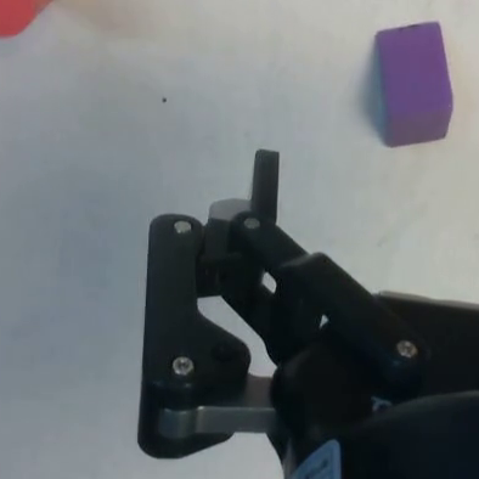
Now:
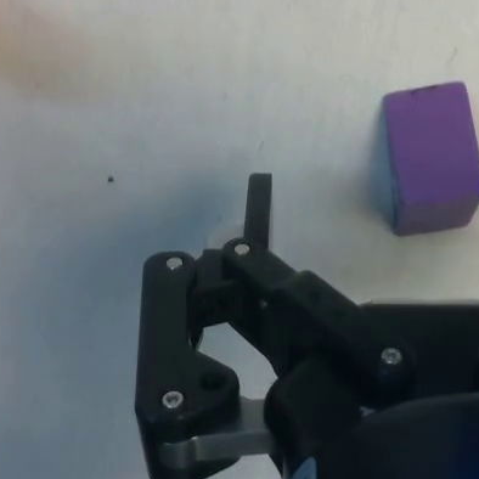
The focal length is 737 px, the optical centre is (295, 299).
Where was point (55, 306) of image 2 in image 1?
[119, 204]
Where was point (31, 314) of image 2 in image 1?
[100, 210]
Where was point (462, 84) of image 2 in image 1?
[438, 23]
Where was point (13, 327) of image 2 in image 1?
[87, 221]
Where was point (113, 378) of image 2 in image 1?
hidden
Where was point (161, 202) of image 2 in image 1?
[203, 118]
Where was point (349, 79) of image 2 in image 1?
[349, 19]
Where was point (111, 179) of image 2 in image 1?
[164, 99]
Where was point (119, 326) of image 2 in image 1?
hidden
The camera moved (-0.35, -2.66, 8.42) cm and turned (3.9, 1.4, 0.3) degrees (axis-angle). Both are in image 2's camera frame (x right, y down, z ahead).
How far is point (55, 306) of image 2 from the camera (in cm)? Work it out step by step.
Match in image 1: (119, 204)
Lens distortion: small
With the camera's turn undone = (119, 204) rotated by (-3.9, -1.4, -0.3) degrees = (101, 255)
Shift in y = 255 - 306 = -51 px
Pixels from centre = 255 - 299 = -44 px
Depth = (focal length · move down - pixels from centre · move ahead) / shift = (737 · (-2.66) - (-44) · 8.42) / (-51) = (-1960.42 - (-370.48)) / (-51) = -1589.94 / (-51) = 31.2 cm
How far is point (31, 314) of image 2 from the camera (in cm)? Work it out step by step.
Match in image 1: (100, 210)
Lens distortion: small
With the camera's turn undone = (100, 210) rotated by (-3.9, -1.4, -0.3) degrees = (81, 261)
Shift in y = 261 - 314 = -53 px
Pixels from centre = 261 - 299 = -38 px
Depth = (focal length · move down - pixels from centre · move ahead) / shift = (737 · (-2.66) - (-38) · 8.42) / (-53) = (-1960.42 - (-319.96)) / (-53) = -1640.46 / (-53) = 31.0 cm
